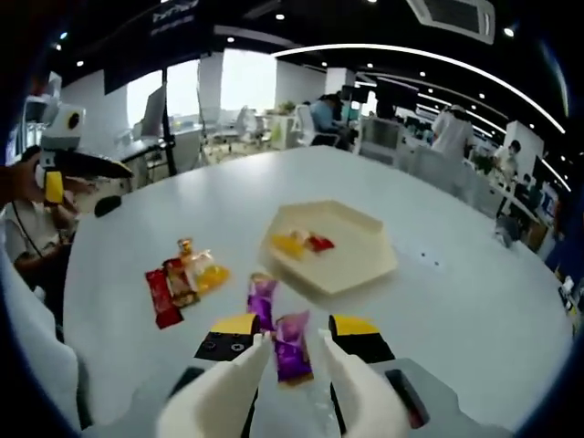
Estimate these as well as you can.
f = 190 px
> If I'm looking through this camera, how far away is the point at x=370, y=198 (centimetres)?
49.3 centimetres
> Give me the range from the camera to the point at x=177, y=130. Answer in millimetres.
1640 millimetres
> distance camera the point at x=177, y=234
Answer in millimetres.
307 millimetres
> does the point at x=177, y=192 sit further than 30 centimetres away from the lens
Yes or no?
yes
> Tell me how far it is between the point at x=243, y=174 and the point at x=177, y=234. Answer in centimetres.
31.1 centimetres
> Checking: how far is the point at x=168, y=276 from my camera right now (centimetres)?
21.7 centimetres
